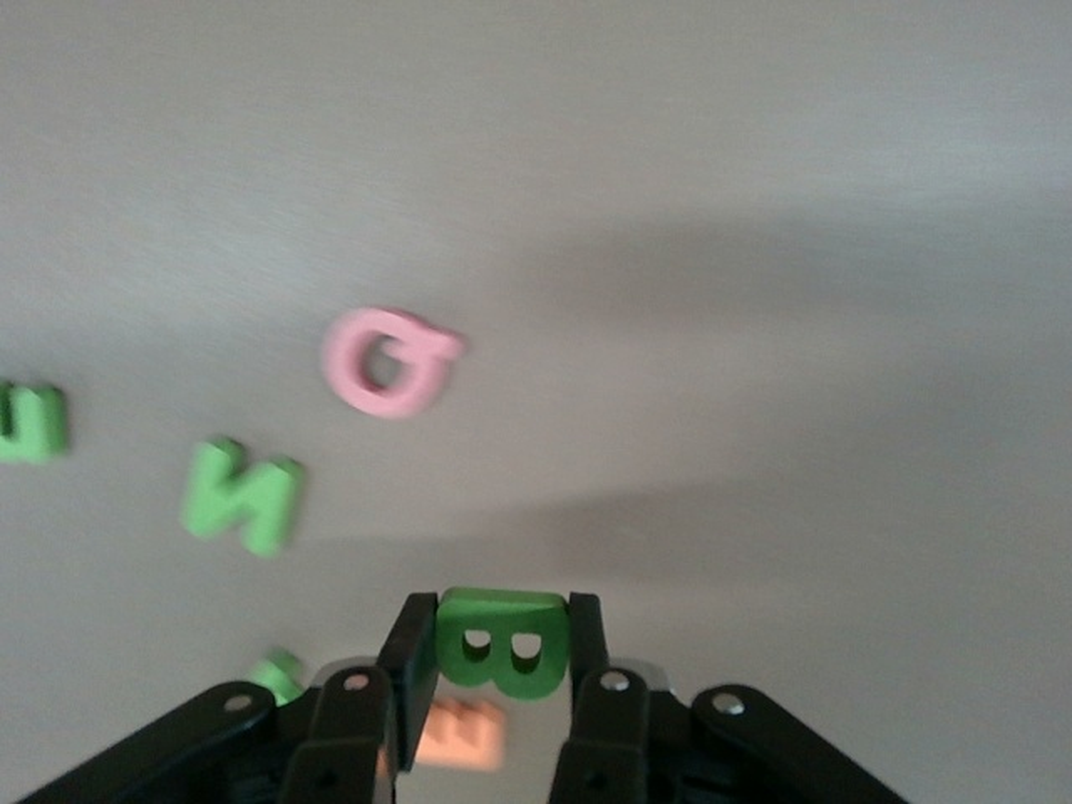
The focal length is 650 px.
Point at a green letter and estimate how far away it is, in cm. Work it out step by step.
Pixel: (258, 494)
Edges: (189, 481), (292, 512)
Apparent size = sqrt((292 - 189)^2 + (512 - 481)^2) = 108 px
Real size ≈ 3.3 cm
Distance from the camera = focal length * real size / apparent size = 650 * 3.3 / 108 = 19.9 cm
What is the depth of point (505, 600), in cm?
15.1
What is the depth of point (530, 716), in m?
0.229
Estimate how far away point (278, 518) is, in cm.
21.0
